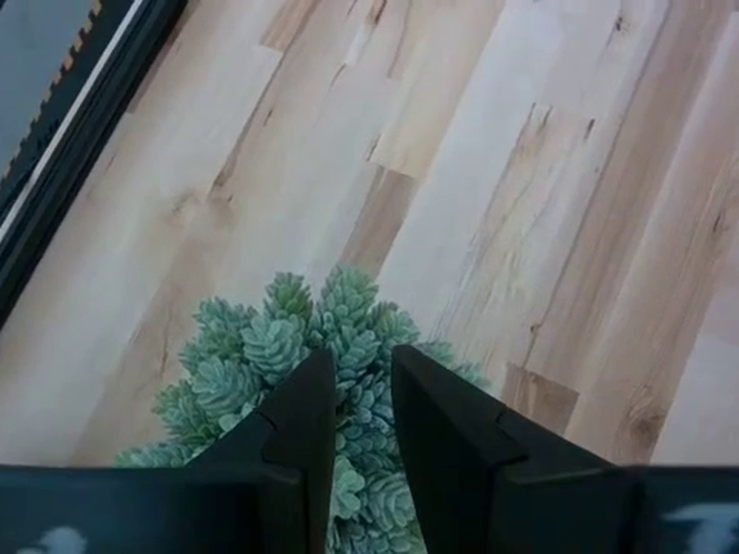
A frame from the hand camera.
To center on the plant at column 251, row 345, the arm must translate left.
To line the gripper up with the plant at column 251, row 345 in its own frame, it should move 3cm left and 3cm down.
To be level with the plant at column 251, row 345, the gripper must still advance 6cm.
